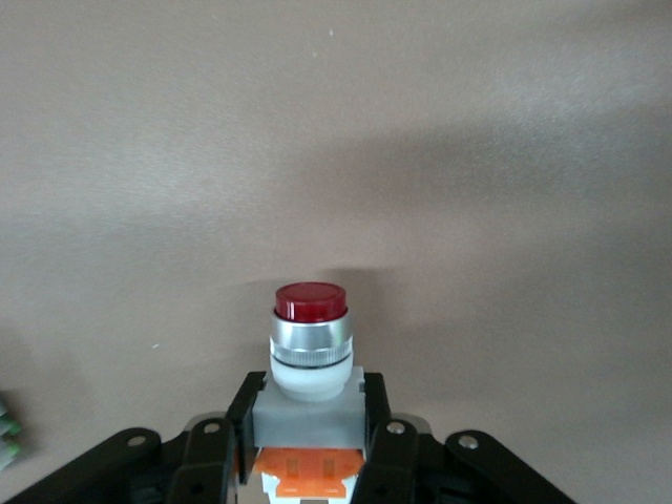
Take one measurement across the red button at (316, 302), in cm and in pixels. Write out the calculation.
Real size ≈ 2.2 cm
Edge pixels: (276, 302), (345, 302)
Size in pixels = 345 − 276 = 69 px
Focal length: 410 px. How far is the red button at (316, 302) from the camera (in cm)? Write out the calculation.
Depth = focal length × real size ÷ size in pixels = 410 × 2.2 ÷ 69 = 13.1 cm
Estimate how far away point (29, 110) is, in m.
0.161
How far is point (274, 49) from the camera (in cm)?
15.3
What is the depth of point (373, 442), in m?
0.110
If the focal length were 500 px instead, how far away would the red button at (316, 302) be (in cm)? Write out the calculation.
Depth = focal length × real size ÷ size in pixels = 500 × 2.2 ÷ 69 = 15.9 cm
